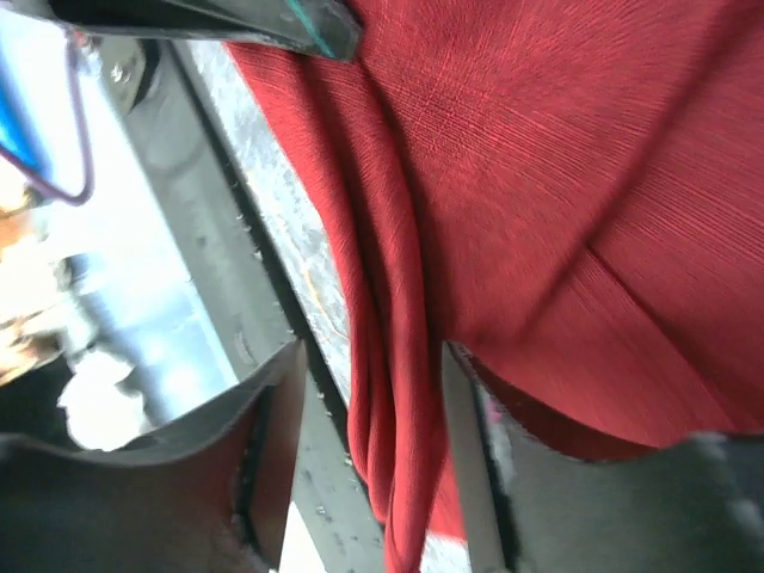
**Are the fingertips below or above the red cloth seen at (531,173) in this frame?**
below

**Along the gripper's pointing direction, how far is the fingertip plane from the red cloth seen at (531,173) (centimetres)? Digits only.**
2.6

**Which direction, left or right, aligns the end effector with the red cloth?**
right

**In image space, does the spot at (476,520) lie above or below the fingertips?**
below

